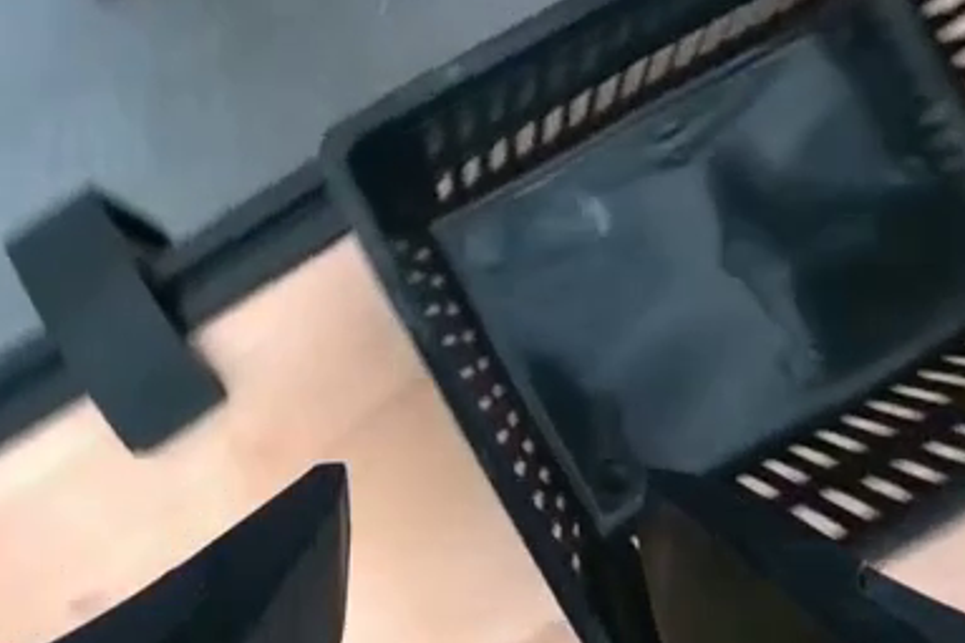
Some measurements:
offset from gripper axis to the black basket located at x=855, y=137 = 9 centimeters to the right / 4 centimeters up
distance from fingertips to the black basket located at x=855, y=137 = 15 centimeters
